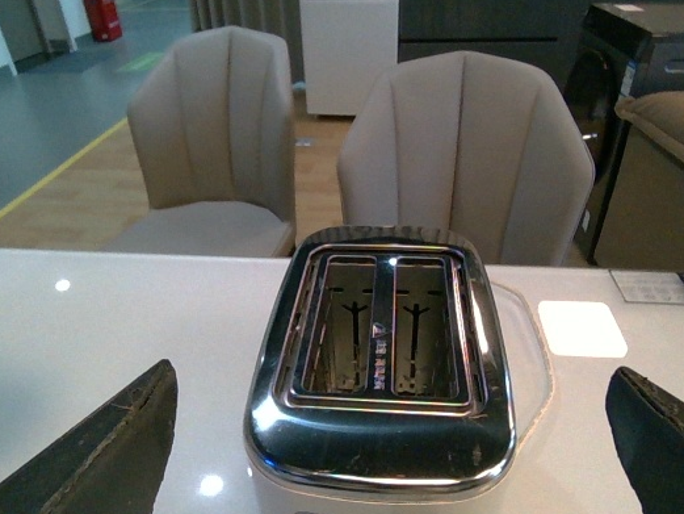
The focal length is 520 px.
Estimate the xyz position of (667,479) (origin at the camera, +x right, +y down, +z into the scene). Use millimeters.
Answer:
(52, 35, 82)

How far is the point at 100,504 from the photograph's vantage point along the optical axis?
0.074 meters

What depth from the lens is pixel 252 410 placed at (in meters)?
0.293

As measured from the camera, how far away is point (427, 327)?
0.446 meters

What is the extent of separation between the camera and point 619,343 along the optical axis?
602 mm

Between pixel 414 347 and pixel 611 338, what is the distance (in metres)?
0.307

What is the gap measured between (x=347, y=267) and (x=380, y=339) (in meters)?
0.097

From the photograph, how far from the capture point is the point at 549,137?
0.983m

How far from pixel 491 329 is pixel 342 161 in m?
0.708

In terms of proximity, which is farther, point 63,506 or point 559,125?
point 559,125

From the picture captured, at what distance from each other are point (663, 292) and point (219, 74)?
1.063 m

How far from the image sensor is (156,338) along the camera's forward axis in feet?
2.080

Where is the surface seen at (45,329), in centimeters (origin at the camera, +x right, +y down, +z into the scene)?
(-37.2, 9.1, 65.4)

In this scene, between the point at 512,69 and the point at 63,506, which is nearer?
the point at 63,506

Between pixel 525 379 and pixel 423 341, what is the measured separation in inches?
7.02

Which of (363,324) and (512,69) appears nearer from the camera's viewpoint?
(363,324)

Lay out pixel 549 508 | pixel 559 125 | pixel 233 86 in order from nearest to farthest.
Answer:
pixel 549 508 → pixel 559 125 → pixel 233 86

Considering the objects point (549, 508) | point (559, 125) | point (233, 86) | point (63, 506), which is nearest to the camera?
point (63, 506)

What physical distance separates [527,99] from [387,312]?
786 mm

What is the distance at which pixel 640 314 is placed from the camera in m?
0.644

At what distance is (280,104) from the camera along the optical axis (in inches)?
49.63

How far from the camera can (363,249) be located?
0.423m

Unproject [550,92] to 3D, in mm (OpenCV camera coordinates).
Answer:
(393, -309, 979)
